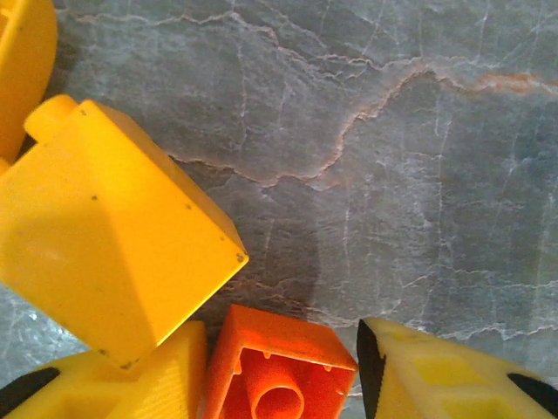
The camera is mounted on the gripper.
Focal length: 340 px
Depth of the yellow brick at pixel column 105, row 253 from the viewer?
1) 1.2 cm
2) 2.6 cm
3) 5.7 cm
3
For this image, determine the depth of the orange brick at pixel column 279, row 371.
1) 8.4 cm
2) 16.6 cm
1
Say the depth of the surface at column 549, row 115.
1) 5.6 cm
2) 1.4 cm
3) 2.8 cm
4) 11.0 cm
4
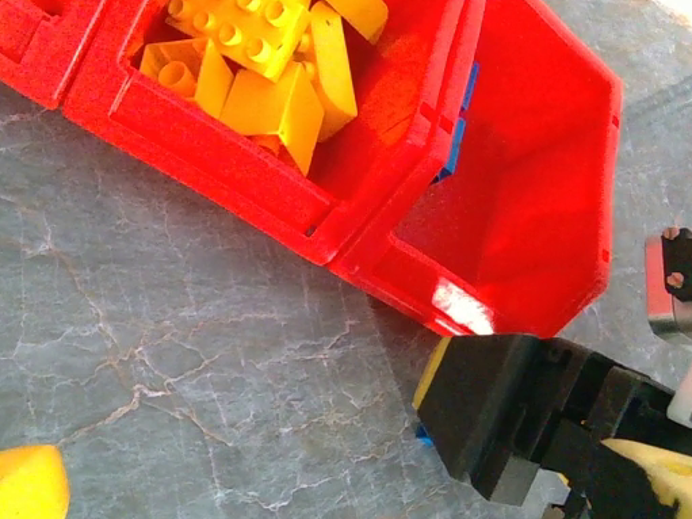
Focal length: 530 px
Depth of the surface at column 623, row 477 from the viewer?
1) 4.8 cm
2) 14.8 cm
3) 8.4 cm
3
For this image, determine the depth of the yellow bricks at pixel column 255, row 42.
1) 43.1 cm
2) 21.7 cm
2
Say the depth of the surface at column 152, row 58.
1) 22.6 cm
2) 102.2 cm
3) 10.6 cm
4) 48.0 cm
1
